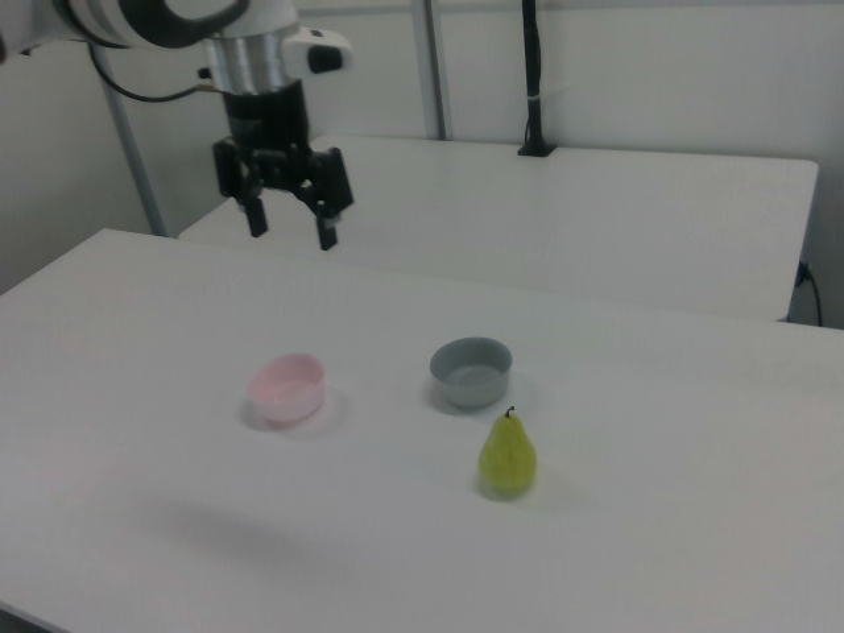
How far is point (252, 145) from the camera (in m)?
0.745
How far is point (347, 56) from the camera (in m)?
0.728
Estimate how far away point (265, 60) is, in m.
0.699
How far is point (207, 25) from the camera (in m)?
0.635
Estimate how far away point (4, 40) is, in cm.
63.1
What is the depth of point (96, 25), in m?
0.632
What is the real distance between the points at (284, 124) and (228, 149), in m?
0.097
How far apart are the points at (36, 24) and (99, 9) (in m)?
0.078
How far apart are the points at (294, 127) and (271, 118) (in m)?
0.026
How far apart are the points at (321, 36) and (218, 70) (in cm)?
9.8
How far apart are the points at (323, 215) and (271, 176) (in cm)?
6.7
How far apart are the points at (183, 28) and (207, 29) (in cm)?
2.8
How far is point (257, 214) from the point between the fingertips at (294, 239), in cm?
4.9
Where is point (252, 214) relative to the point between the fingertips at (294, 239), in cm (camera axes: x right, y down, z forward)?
-4.4, -2.6, 0.0
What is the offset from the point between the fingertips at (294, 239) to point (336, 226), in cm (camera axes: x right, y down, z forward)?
4.8, -1.0, -3.6
